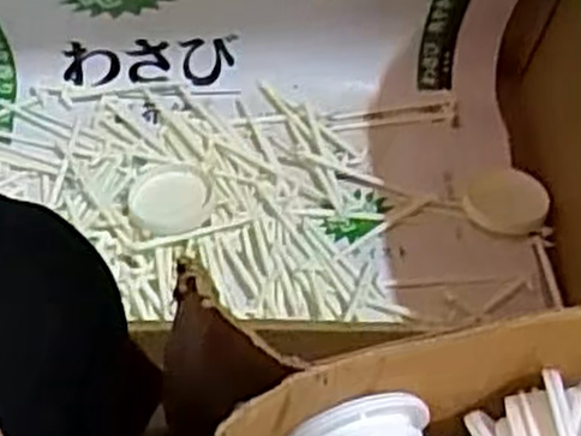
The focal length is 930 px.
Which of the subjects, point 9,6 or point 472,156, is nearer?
point 9,6

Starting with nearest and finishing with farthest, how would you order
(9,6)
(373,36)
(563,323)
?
(563,323)
(9,6)
(373,36)

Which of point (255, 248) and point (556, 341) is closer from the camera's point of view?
point (556, 341)

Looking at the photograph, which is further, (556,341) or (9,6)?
(9,6)

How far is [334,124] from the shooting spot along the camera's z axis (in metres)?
0.958

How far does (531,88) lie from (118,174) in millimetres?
433

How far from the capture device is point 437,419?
0.459 metres

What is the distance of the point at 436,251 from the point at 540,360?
1.477 ft

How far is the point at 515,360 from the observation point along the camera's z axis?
17.25 inches

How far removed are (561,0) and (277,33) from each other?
0.909 ft

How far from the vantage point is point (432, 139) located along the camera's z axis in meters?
0.961

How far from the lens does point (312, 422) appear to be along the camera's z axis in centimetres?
41.9

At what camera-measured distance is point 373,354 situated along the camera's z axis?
1.315 feet

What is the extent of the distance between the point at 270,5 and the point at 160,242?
10.02 inches

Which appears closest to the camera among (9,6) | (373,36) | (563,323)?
(563,323)

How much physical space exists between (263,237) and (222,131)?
12.8 cm

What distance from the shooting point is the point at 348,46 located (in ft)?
3.115

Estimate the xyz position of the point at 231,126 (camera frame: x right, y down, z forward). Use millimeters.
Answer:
(-60, -93, 942)

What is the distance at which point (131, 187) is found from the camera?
0.884 m

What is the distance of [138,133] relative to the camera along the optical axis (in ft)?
3.038

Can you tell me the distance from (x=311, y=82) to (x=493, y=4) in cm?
19.7

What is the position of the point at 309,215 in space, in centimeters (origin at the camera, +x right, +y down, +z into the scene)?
(1.8, -0.2, 89.0)

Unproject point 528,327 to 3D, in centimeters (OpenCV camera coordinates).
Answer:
(10.7, 4.9, 42.2)
